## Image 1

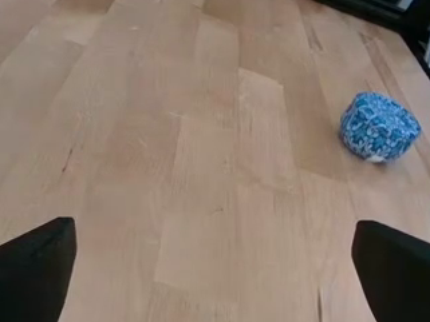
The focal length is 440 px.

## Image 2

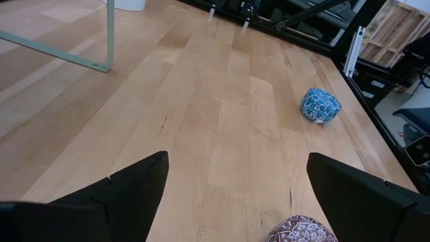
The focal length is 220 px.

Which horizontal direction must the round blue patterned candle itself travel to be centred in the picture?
Left.
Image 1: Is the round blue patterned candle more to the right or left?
Right.
